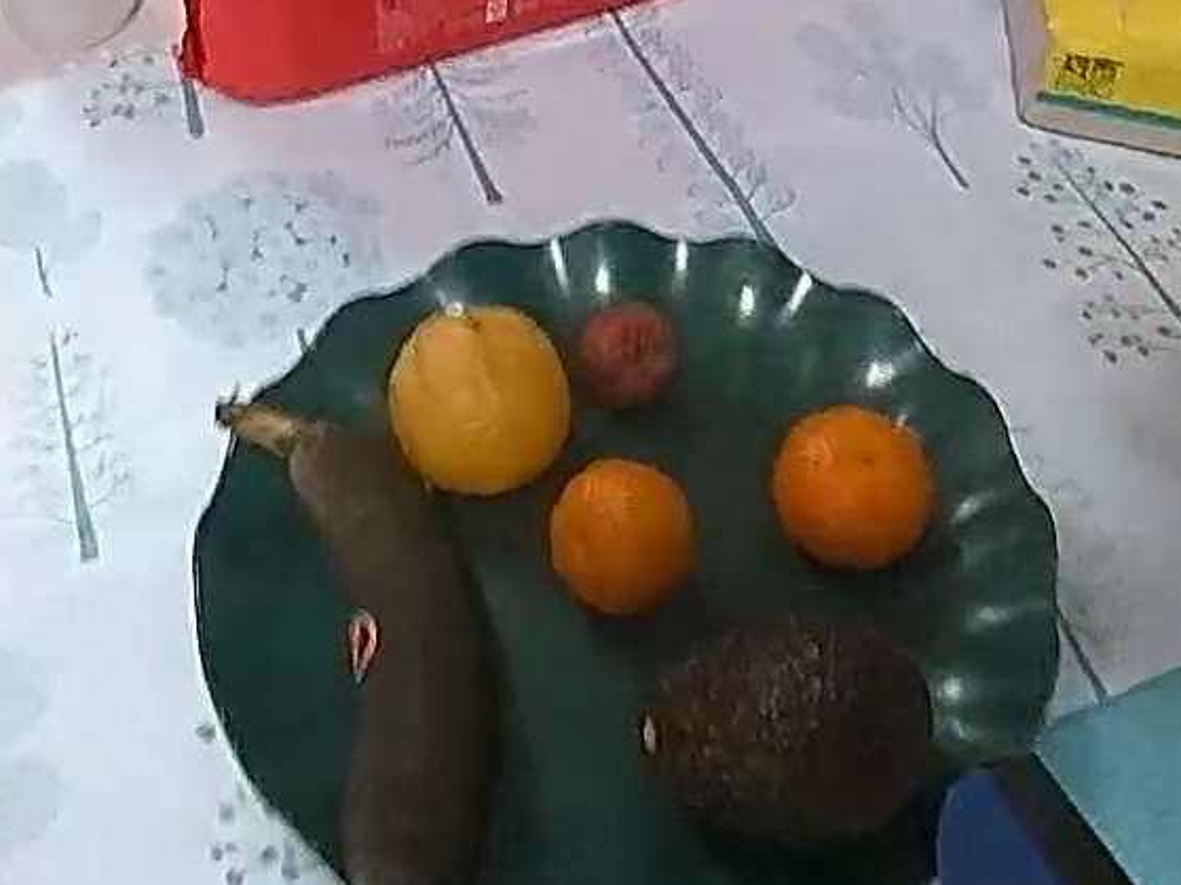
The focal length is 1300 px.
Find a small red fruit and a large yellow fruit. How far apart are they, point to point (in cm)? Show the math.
Small red fruit: pixel (628, 353), depth: about 39.0 cm
Large yellow fruit: pixel (480, 393), depth: about 35.8 cm
Gap in the image plane: about 4.7 cm
Depth gap = 39.0 - 35.8 = 3.2 cm
Distance = sqrt(gap in the image plane^2 + depth gap^2) = sqrt(4.7^2 + 3.2^2) = 5.7 cm
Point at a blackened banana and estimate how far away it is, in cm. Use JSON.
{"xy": [400, 674], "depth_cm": 32.1}
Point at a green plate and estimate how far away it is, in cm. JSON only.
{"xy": [983, 524], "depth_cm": 35.7}
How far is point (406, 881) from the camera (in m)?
0.289
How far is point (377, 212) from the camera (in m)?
0.475
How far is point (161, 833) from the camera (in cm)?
33.5
